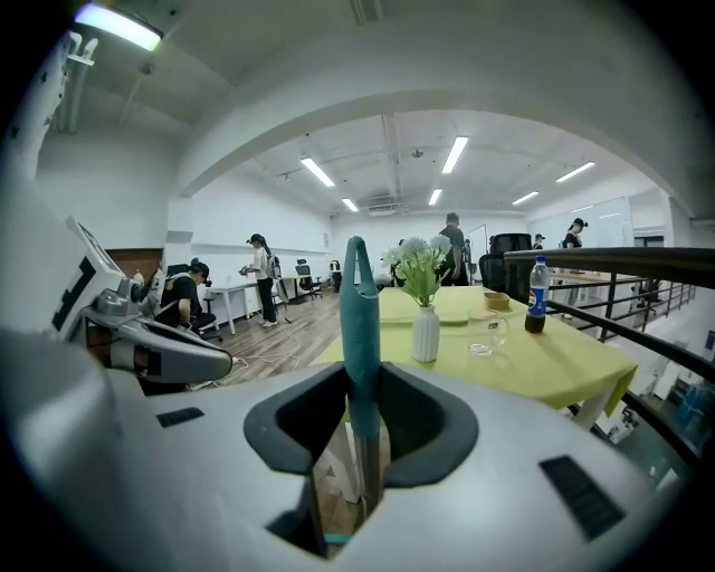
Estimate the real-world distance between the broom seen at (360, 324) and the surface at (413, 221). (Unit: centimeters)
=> Just about 608.9 cm.
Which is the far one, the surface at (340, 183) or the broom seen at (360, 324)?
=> Probably the surface at (340, 183).
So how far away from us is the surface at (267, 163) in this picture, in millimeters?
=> It's 2794 mm away.
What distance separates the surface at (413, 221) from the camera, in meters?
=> It's roughly 5.539 m from the lens.
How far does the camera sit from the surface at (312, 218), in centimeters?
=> Around 521.3 cm.
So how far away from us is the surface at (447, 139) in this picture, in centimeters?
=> I'd estimate 269.1 cm.
